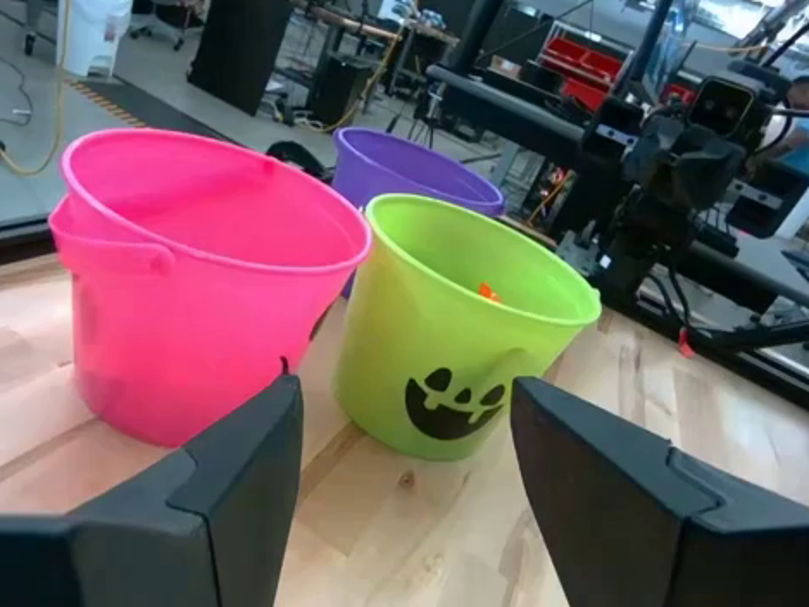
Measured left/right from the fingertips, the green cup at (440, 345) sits 1.2 inches to the right.
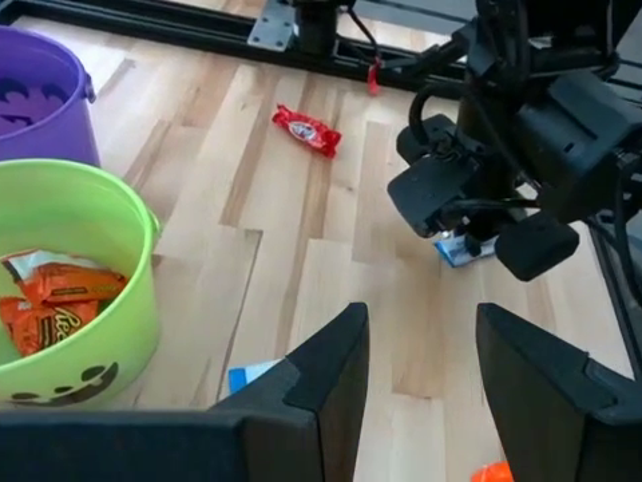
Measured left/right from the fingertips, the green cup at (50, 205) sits 9.6 inches to the left.
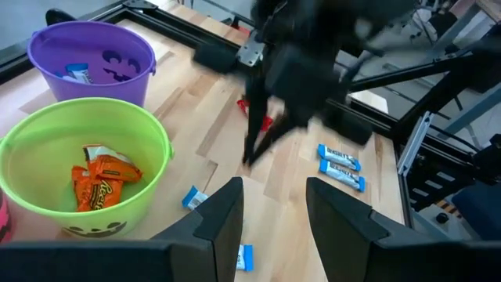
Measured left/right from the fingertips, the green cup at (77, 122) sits 8.6 inches to the left.
